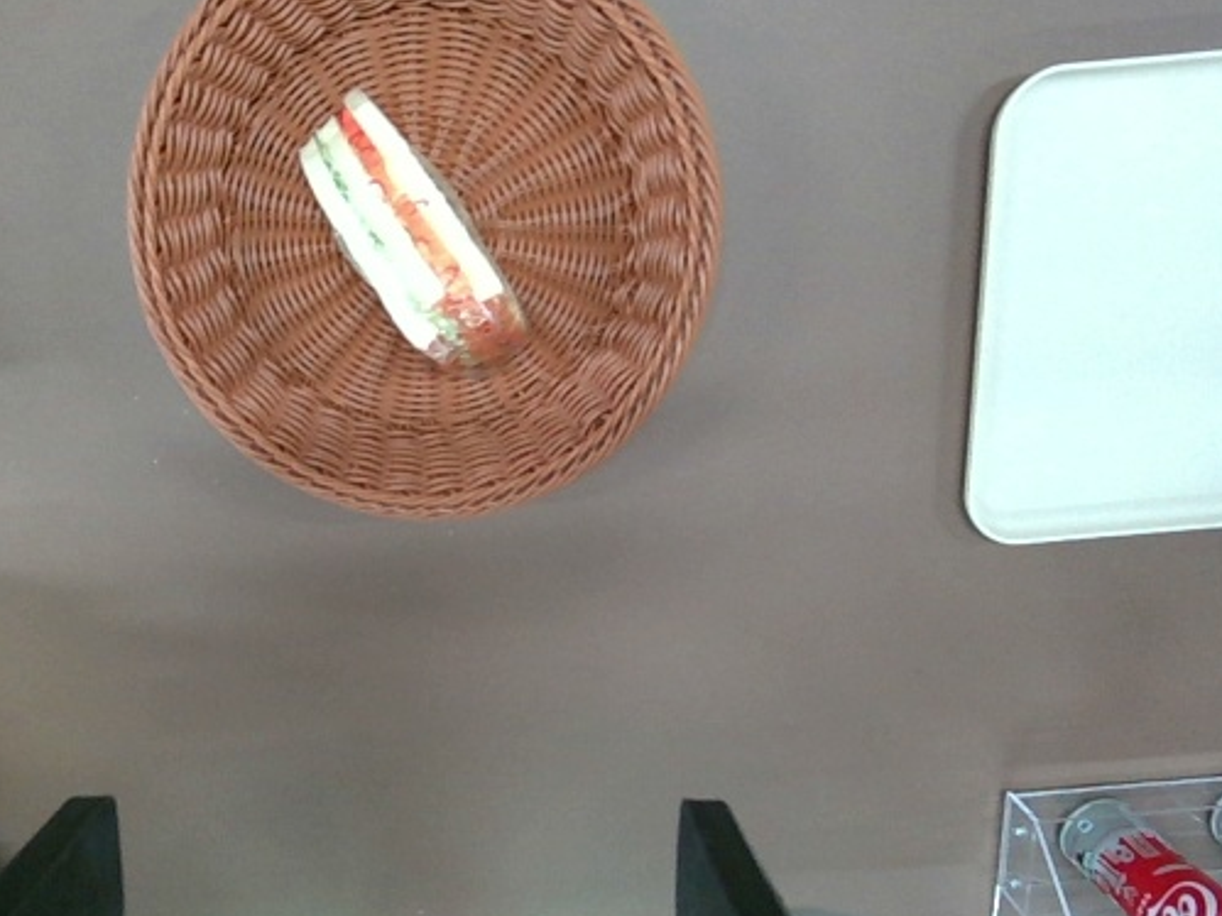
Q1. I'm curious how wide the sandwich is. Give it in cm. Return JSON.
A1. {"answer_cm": 5.1}

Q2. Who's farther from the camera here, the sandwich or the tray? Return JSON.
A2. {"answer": "tray"}

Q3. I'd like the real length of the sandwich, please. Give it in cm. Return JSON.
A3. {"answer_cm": 13.6}

